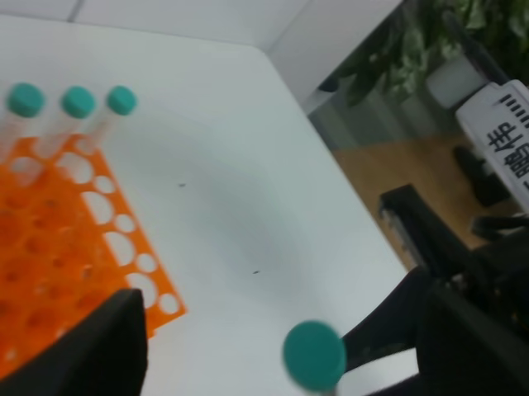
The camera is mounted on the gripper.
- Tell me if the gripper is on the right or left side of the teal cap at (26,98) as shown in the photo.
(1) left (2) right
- 2
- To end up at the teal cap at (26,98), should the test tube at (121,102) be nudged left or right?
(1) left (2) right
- 1
